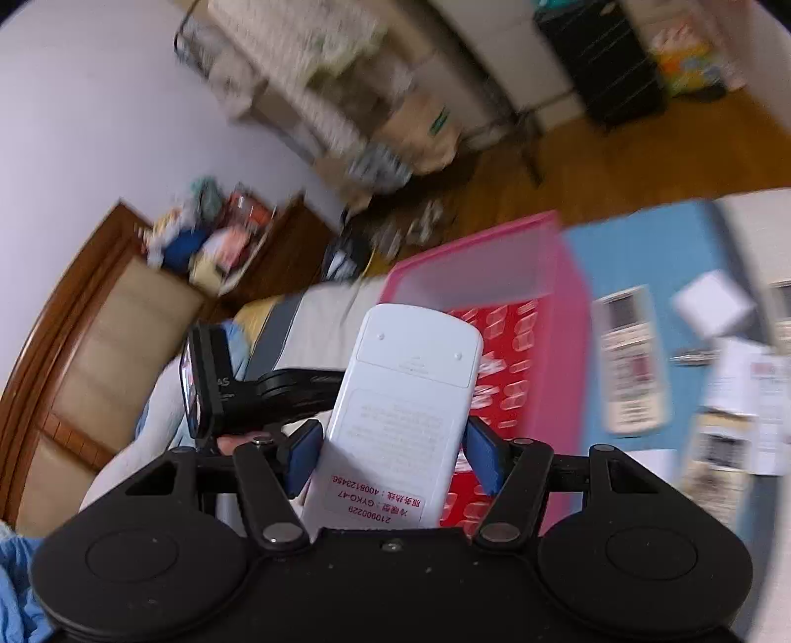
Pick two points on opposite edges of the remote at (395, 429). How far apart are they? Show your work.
Real size: about 4.8 cm
Endpoints: (332, 412), (459, 447)
Apparent size = sqrt((459 - 332)^2 + (447 - 412)^2) = 132 px
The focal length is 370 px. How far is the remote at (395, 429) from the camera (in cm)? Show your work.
Distance = focal length * real size / apparent size = 370 * 4.8 / 132 = 13.5 cm
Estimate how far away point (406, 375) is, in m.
0.136
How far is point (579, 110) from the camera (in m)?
1.196
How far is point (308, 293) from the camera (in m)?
0.840
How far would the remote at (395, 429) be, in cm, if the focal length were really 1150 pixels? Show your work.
Distance = focal length * real size / apparent size = 1150 * 4.8 / 132 = 41.8 cm
